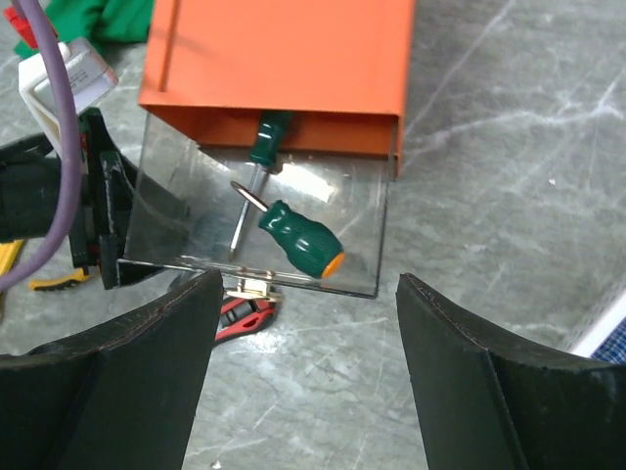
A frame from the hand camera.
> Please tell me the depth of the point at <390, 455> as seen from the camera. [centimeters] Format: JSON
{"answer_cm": 32.7}
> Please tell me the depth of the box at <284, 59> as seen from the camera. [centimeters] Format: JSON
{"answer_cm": 22.5}
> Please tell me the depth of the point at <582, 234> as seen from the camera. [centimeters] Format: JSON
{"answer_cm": 31.7}
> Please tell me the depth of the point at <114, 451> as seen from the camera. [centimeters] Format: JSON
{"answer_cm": 7.7}
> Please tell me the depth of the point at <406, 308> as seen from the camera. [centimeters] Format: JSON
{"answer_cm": 13.0}
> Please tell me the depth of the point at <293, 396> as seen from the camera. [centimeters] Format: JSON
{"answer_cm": 34.8}
